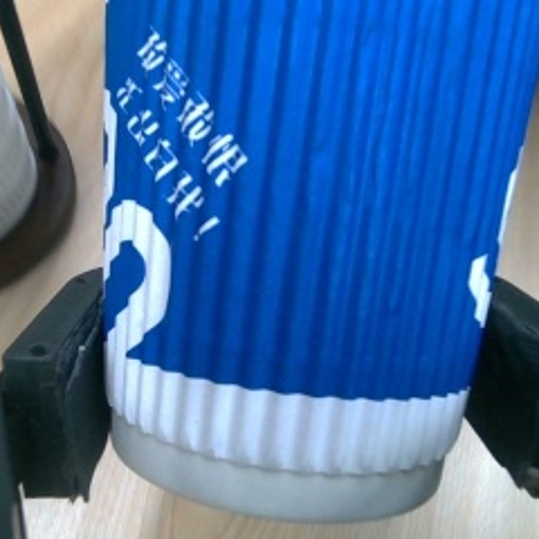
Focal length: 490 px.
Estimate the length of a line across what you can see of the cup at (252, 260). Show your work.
Actual size ≈ 5.3 cm
Edges: (106, 260), (495, 260)
Size in pixels = 495 - 106 = 389 px
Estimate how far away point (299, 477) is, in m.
0.064
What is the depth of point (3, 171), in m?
0.170
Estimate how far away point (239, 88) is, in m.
0.055
